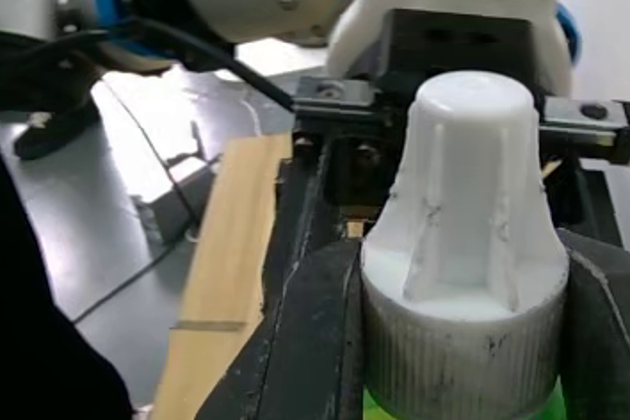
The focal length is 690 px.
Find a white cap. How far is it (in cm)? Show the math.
Position in the image: (461, 255)
Edges: (363, 253), (565, 253)
Size in the image = 565 − 363 = 202 px
Physical size ≈ 2.5 cm
Distance = focal length × physical size ÷ size in the image = 690 × 2.5 ÷ 202 = 8.5 cm
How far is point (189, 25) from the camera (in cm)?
26.2
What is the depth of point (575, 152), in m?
0.14
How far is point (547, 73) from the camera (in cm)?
15.8
